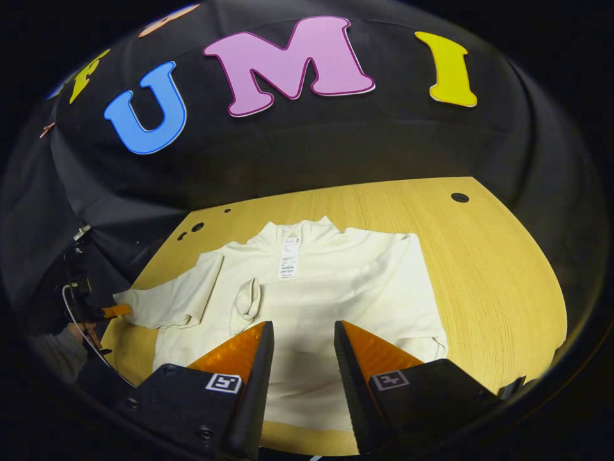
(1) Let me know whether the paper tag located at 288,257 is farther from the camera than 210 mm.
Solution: Yes.
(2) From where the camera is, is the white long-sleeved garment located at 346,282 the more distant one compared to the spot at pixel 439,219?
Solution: No.
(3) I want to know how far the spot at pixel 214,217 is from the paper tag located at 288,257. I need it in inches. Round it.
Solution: About 17 in.
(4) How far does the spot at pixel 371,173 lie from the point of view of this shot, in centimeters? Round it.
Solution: About 60 cm.
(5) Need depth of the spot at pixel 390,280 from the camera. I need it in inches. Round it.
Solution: About 12 in.
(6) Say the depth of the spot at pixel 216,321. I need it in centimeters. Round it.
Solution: About 32 cm.
